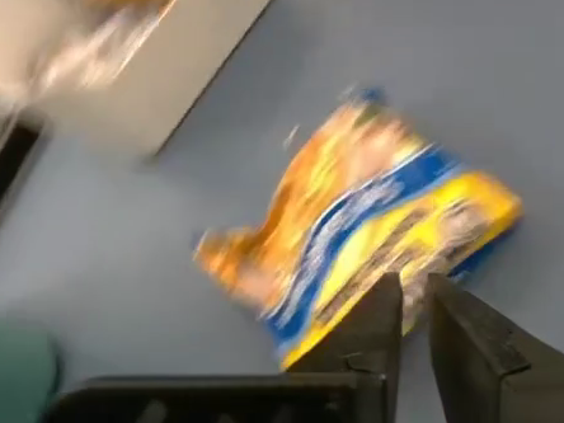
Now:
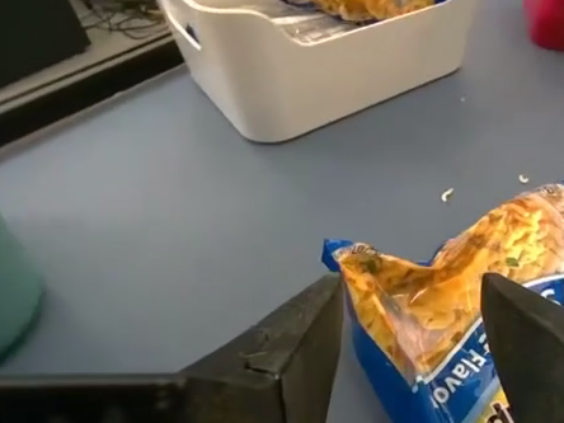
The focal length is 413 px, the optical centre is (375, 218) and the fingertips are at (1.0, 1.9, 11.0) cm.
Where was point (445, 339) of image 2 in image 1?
[284, 275]
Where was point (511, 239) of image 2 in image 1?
[311, 179]
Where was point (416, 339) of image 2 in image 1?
[264, 285]
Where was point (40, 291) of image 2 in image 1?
[49, 339]
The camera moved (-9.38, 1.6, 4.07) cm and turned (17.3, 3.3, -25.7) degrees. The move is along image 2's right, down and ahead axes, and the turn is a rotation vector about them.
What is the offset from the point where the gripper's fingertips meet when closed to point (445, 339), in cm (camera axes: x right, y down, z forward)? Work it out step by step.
In image 1: (284, 275)
Lens distortion: small
Corrected for the turn = (284, 275) rotated by (-17.3, -3.3, 25.7) degrees = (205, 352)
Parallax in x = 205 - 445 = -240 px
Pixels from centre = 205 - 375 = -170 px
Depth = (focal length * move right - pixels from centre * move ahead) / parallax = (413 * (-9.38) - (-170) * 4.07) / (-240) = (-3873.94 - (-691.9)) / (-240) = -3182.04 / (-240) = 13.3 cm
Right of the camera = (x - centre x) * depth / focal length = (445 - 375) * 13.3 / 413 = 2.3 cm
Down from the camera = (y - centre y) * depth / focal length = (339 - 218) * 13.3 / 413 = 3.9 cm
Offset = (right, down, depth) - fingertips = (2.3, 3.9, 13.3) - (1.0, 1.9, 11.0) = (1.3, 2.0, 2.3) cm
Between the fingers? no
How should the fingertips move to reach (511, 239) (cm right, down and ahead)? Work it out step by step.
In image 1: (311, 179)
Lens distortion: small
Corrected for the turn = (311, 179) rotated by (-17.3, -3.3, 25.7) degrees = (282, 271)
Parallax in x = 282 - 511 = -229 px
Pixels from centre = 282 - 375 = -93 px
Depth = (focal length * move right - pixels from centre * move ahead) / parallax = (413 * (-9.38) - (-93) * 4.07) / (-229) = (-3873.94 - (-378.51)) / (-229) = -3495.43 / (-229) = 15.3 cm
Right of the camera = (x - centre x) * depth / focal length = (511 - 375) * 15.3 / 413 = 5.0 cm
Down from the camera = (y - centre y) * depth / focal length = (239 - 218) * 15.3 / 413 = 0.8 cm
Offset = (right, down, depth) - fingertips = (5.0, 0.8, 15.3) - (1.0, 1.9, 11.0) = (4.0, -1.1, 4.3) cm
Between the fingers? no
